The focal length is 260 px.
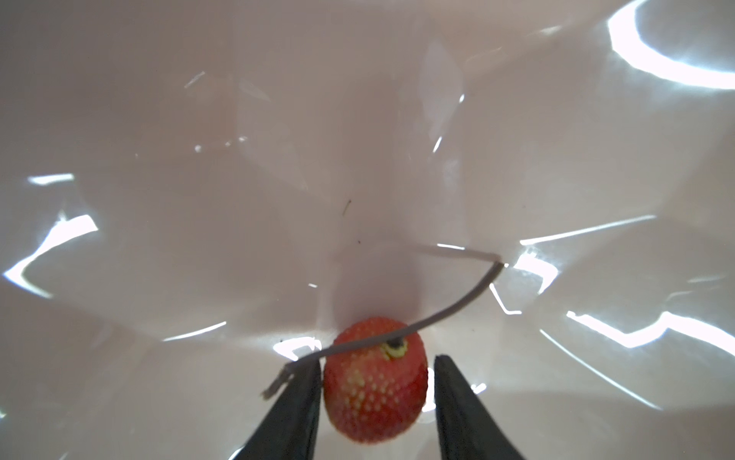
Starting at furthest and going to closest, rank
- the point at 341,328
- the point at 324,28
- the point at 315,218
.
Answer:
the point at 341,328 > the point at 315,218 > the point at 324,28

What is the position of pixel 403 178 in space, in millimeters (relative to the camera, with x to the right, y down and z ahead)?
(11, -16, 91)

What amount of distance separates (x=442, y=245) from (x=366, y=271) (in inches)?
1.28

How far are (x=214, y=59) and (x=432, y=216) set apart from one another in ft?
0.27

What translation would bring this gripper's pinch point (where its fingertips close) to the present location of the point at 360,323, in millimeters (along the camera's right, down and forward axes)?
(-3, -17, 3)

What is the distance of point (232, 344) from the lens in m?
0.12

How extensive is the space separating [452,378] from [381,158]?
70mm

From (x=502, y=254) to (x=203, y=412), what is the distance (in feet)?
0.50

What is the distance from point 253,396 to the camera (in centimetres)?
12.5

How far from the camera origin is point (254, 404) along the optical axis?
125mm

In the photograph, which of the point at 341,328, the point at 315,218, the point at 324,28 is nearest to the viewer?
the point at 324,28

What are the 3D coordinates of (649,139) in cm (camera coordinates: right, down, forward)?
(9.1, -2.7, 8.5)

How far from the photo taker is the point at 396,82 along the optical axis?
79 mm

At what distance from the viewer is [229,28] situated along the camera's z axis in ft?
0.24

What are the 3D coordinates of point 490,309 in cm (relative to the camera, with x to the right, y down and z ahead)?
(5.2, 3.4, 11.2)

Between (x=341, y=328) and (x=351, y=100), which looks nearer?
(x=351, y=100)

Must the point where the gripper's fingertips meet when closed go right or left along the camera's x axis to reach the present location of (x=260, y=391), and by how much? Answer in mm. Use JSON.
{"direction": "left", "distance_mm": 52}

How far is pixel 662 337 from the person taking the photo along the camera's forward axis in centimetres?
10.4

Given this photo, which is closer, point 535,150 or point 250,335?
point 535,150

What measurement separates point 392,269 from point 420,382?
39 mm

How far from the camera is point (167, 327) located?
108mm

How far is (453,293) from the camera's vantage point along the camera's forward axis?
4.37 inches

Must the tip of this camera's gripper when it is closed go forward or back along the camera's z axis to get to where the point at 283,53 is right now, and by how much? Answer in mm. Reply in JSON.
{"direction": "back", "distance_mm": 19}

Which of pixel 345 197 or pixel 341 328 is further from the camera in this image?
pixel 341 328

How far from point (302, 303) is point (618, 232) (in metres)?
0.12

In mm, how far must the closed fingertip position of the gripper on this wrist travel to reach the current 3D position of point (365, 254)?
42

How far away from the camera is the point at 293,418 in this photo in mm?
67
